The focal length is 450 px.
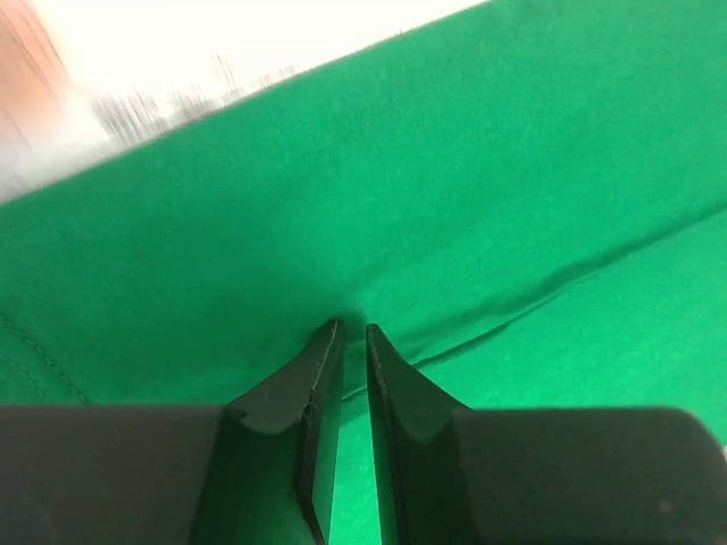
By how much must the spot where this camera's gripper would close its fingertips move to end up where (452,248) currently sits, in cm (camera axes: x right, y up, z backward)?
(3.4, 2.8, -0.1)

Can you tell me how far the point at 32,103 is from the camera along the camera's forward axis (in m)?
0.093

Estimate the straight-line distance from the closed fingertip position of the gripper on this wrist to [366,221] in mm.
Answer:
38

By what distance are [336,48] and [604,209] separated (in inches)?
4.67

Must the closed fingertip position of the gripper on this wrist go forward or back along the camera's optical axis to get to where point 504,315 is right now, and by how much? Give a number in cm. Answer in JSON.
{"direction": "forward", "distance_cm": 2.5}

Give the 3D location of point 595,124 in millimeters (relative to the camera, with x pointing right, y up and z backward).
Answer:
(81, 51, -148)

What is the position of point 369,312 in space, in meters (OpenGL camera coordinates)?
(0.005, -0.012, -0.150)

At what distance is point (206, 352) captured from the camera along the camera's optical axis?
13.5 centimetres

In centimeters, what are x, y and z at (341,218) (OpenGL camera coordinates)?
(-0.4, 1.7, -13.0)

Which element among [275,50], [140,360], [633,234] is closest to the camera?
[275,50]

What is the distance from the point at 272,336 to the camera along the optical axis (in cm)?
14.1

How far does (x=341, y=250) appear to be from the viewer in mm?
135

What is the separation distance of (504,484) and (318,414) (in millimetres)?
61

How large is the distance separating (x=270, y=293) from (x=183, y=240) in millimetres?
30

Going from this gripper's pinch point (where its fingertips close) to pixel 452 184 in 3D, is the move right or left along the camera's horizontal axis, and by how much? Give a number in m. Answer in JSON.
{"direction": "right", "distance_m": 0.032}

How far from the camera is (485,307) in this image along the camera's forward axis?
0.168m

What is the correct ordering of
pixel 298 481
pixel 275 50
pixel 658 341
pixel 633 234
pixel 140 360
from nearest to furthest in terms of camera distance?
pixel 298 481, pixel 275 50, pixel 140 360, pixel 633 234, pixel 658 341

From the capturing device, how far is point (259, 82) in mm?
107

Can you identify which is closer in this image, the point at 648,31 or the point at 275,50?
the point at 275,50

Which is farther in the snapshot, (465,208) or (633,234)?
(633,234)

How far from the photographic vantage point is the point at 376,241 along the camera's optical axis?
0.138 m

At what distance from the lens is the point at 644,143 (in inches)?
6.26

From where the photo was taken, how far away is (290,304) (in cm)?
13.8

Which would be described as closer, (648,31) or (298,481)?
(298,481)

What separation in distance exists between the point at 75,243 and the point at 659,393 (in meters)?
0.285

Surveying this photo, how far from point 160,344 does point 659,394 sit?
26.0 cm

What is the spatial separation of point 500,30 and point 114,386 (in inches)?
5.88
